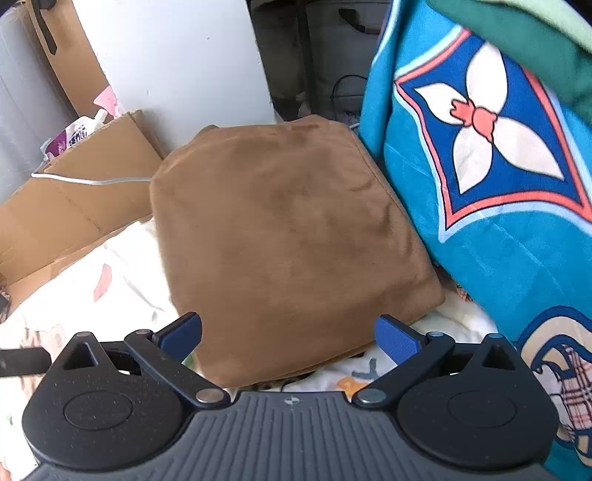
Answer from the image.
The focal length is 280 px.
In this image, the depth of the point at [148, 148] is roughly 0.39m.
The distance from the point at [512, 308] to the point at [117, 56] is 0.60m.
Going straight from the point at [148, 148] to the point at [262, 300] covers 0.33m.
